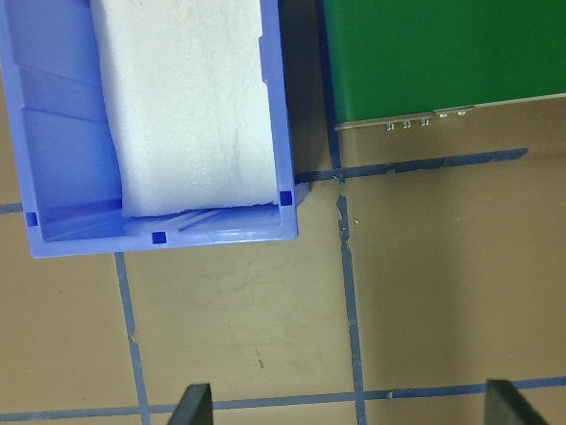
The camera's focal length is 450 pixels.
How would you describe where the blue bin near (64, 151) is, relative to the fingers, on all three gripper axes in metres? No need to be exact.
Left: 0.21 m, then up: 0.10 m, then forward: 0.21 m.
